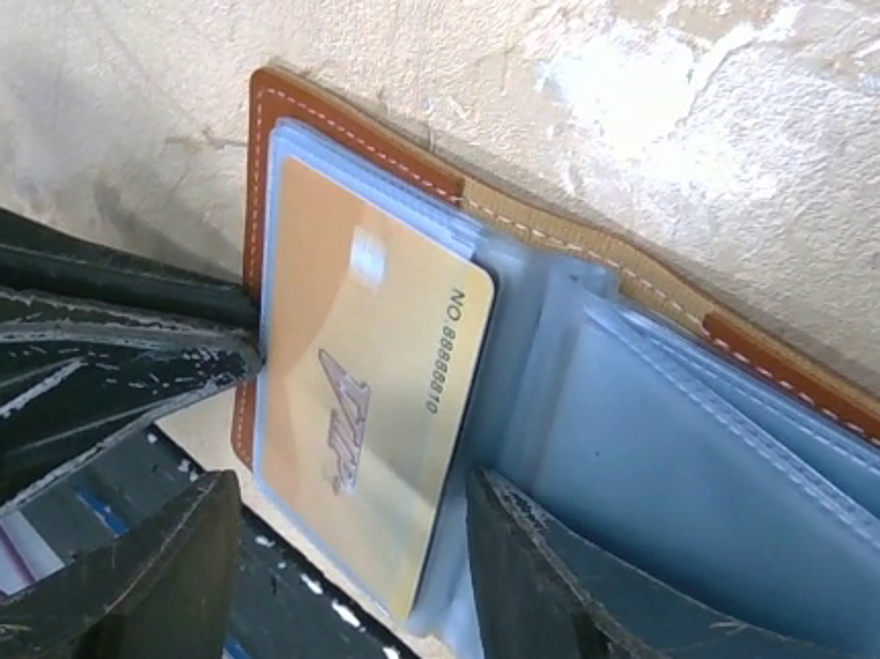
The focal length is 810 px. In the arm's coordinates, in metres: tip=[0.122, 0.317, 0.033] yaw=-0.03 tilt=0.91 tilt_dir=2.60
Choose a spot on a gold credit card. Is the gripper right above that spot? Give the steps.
Gold credit card: at (374, 319)
Where the gripper would land: (389, 470)
Gap right in the image ≈ -0.004 m
Gap up in the image ≈ 0.030 m
Image right, in the arm's axes = (cos(yaw), sin(yaw)) = (cos(-0.03), sin(-0.03)) = (1.000, -0.030)
Image up, in the arm's axes = (-sin(yaw), cos(yaw)) = (0.030, 1.000)
Move = gap right * image right + gap up * image up = -0.004 * (1.000, -0.030) + 0.030 * (0.030, 1.000) = (-0.003, 0.030) m
Target = tip + move = (0.122, 0.317) + (-0.003, 0.030) = (0.119, 0.347) m
Distance to move = sqrt((-0.003)^2 + 0.030^2) = 0.030 m
Lined up (within 0.02 m)? 0.030 >= 0.02, so no
